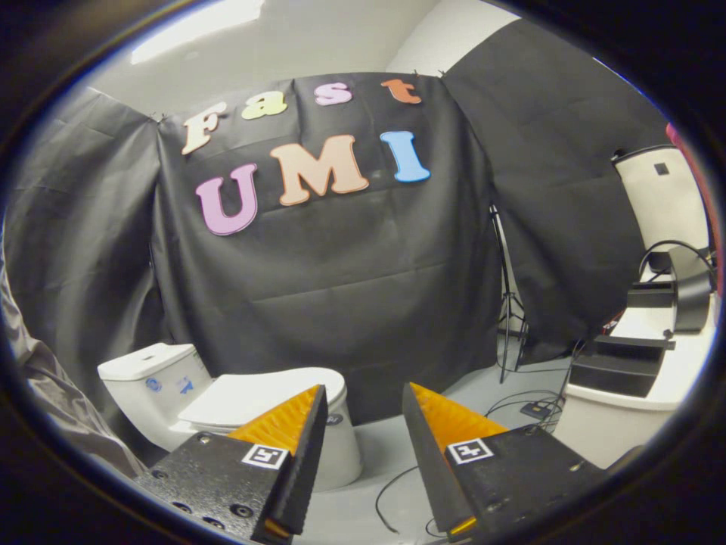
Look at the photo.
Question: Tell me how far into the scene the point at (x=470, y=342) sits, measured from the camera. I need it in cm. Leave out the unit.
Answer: 102.1

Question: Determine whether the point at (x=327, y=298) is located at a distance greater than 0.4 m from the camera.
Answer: yes

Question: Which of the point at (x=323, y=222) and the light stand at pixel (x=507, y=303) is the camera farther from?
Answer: light stand at pixel (x=507, y=303)

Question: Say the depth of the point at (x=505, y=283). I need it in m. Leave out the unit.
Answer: 1.027

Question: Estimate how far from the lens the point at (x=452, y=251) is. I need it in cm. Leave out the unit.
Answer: 91.4

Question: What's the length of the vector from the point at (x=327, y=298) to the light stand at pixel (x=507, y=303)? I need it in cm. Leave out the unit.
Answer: 85.1

